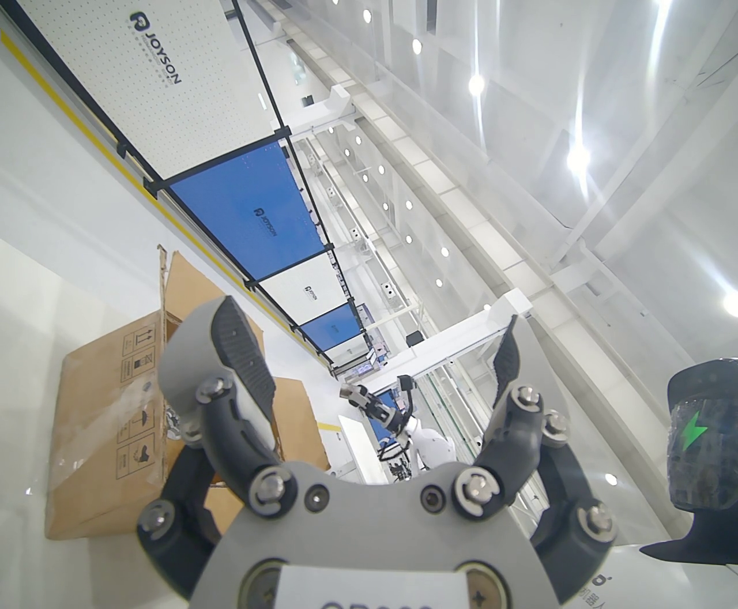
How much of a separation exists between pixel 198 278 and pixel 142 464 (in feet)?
1.02

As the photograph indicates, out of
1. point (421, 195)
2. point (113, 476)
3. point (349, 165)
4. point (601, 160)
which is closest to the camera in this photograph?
point (113, 476)

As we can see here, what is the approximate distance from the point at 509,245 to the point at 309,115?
7.80 m

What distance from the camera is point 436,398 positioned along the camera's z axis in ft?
30.18

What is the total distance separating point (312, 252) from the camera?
11.322 ft

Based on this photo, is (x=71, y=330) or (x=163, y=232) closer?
(x=71, y=330)

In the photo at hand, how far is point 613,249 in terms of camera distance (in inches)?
216.84

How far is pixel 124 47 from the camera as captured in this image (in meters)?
1.40

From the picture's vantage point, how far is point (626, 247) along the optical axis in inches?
205.07

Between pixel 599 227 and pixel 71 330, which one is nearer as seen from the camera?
pixel 71 330

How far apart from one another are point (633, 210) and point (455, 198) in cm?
469.2

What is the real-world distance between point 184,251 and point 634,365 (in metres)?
9.19

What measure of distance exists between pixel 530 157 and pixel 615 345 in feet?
16.66

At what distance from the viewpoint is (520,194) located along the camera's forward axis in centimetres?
675.8

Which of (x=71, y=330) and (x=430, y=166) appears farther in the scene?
(x=430, y=166)

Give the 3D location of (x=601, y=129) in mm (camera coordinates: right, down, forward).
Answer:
(3800, -2953, 4330)

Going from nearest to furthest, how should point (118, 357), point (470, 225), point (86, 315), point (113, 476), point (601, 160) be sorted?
point (113, 476) < point (118, 357) < point (86, 315) < point (601, 160) < point (470, 225)

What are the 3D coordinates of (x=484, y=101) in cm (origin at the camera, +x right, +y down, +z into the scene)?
(250.9, -472.3, 620.6)

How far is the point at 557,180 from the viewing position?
5752mm

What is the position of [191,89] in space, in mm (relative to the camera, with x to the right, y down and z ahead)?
(-1229, -1429, 1723)

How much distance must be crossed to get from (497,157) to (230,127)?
6.82 meters

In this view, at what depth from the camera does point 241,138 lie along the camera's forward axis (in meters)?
2.11

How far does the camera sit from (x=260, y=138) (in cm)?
215.9
